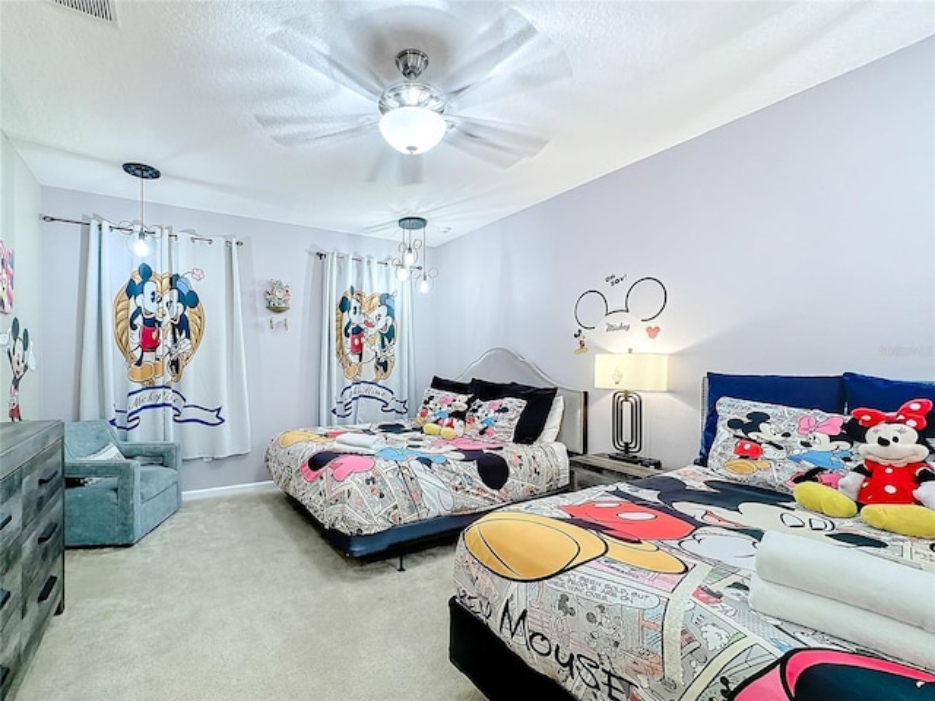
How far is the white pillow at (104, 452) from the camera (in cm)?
334.8
